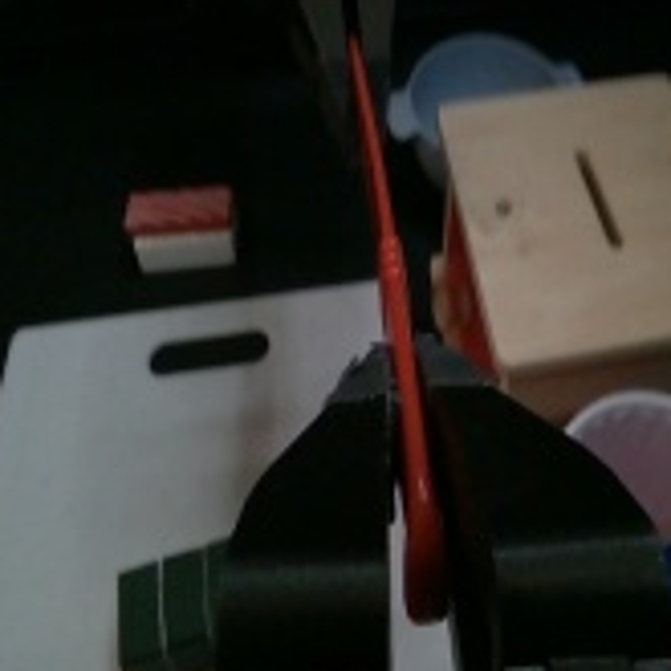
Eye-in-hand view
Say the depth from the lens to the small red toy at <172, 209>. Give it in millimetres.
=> 427
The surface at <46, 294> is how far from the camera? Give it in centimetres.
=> 43.6
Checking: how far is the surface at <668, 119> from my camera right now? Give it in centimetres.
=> 31.5
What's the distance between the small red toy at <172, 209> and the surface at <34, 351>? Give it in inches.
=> 4.3
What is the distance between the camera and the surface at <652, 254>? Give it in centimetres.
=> 27.2
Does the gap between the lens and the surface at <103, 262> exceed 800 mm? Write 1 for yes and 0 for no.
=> 0
